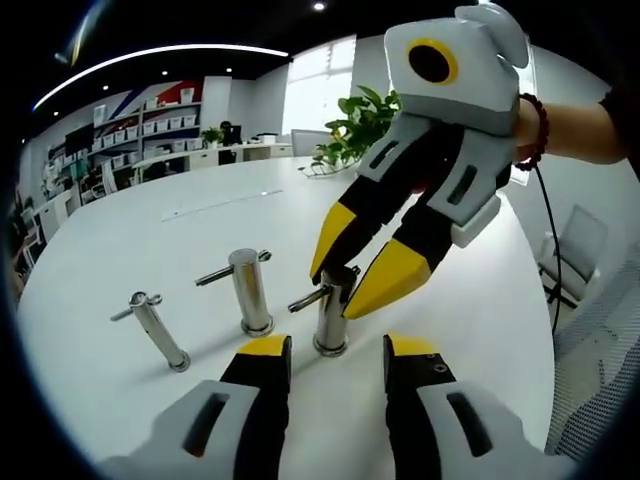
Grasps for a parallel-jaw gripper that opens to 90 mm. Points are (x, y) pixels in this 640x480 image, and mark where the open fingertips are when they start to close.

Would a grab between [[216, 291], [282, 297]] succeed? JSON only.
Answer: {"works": true}

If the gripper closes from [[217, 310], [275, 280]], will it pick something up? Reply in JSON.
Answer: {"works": false, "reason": "finger_hits_object"}

